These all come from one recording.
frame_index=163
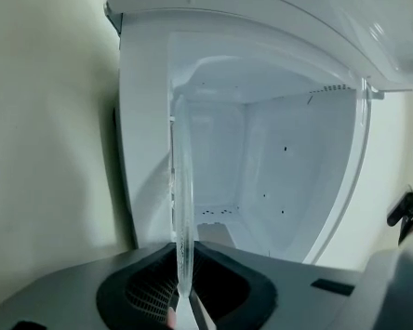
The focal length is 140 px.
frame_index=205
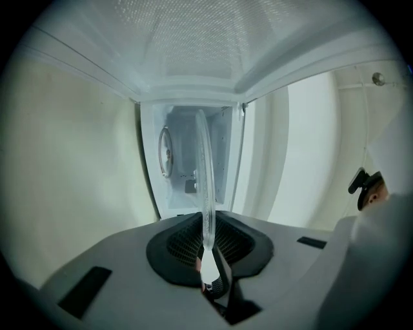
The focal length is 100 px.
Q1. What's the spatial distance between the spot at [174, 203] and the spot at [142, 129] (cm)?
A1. ~22.8 cm.

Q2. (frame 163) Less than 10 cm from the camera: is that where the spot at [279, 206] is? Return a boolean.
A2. False

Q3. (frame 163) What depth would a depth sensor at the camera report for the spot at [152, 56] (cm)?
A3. ~8.0 cm.

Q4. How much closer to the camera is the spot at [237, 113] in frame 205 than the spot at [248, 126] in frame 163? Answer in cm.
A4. 12.7 cm.

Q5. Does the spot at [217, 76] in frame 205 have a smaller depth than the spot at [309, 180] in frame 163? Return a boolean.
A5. True

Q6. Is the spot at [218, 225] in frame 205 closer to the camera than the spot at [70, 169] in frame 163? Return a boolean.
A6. False

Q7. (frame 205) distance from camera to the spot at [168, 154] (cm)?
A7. ~33.6 cm.

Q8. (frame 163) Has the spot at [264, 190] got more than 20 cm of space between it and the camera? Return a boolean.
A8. True

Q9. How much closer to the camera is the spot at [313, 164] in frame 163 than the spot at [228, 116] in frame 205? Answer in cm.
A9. 4.8 cm.

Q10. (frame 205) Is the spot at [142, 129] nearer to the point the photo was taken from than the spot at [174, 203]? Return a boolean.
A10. True

